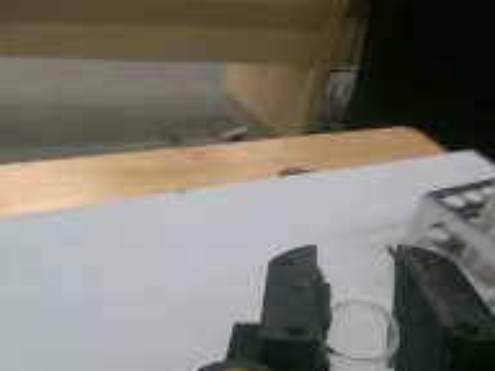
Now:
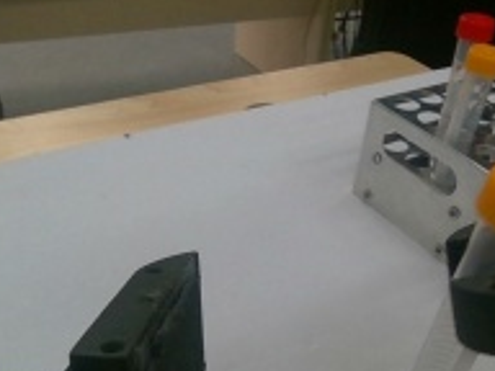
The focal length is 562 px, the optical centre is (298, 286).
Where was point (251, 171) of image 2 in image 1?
[298, 239]
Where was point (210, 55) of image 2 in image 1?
[200, 88]
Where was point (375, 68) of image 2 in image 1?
[394, 143]
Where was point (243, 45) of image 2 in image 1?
[233, 83]
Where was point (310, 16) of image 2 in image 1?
[307, 66]
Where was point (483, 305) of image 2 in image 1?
moved
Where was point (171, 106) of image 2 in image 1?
[212, 162]
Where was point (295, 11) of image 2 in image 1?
[292, 60]
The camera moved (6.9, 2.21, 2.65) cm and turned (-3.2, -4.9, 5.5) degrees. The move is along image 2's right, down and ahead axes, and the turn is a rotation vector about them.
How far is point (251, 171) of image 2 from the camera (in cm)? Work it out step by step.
Same point in image 1: (298, 239)
Lens distortion: small
Corrected for the turn = (298, 239) rotated by (3.2, 4.9, -5.5) degrees = (340, 205)
Parallax in x = 340 - 251 = 89 px
Pixels from centre = 340 - 298 = 42 px
Depth = (focal length × move right - pixels from centre × move ahead) / parallax = (562 × 6.9 - 42 × 2.65) / 89 = (3877.8 - 111.3) / 89 = 3766.5 / 89 = 42.3 cm
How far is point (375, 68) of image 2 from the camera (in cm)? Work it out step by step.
Same point in image 1: (394, 143)
Lens distortion: small
Corrected for the turn = (394, 143) rotated by (3.2, 4.9, -5.5) degrees = (430, 95)
Parallax in x = 430 - 375 = 55 px
Pixels from centre = 430 - 298 = 132 px
Depth = (focal length × move right - pixels from centre × move ahead) / parallax = (562 × 6.9 - 132 × 2.65) / 55 = (3877.8 - 349.8) / 55 = 3528 / 55 = 64.1 cm
